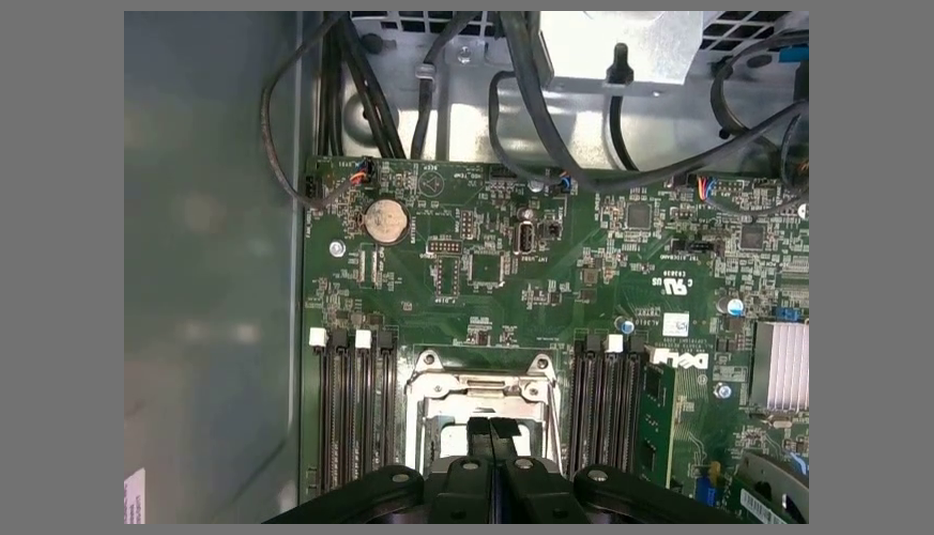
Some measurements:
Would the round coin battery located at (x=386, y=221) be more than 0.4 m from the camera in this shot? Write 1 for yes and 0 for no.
0
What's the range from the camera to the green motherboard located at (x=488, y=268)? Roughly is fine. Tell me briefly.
It's roughly 0.21 m from the lens.
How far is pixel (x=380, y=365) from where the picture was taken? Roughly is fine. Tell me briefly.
It's roughly 0.21 m from the lens.
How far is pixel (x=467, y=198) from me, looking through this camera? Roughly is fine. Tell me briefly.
Close to 0.21 m.
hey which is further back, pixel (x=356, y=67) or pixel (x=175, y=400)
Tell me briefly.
Pixel (x=356, y=67) is more distant.
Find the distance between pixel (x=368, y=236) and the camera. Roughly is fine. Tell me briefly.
I'd estimate 0.20 m.
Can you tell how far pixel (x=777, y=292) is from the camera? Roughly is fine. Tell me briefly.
Pixel (x=777, y=292) sits about 0.21 m away.
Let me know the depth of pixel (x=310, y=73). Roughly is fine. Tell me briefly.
0.21 m or so.
